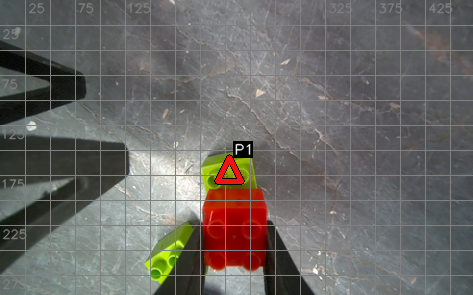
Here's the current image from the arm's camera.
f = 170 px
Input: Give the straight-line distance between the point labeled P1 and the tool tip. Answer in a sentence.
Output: Measured from the fingertips, the point labeled P1 is 37 millimeters away.
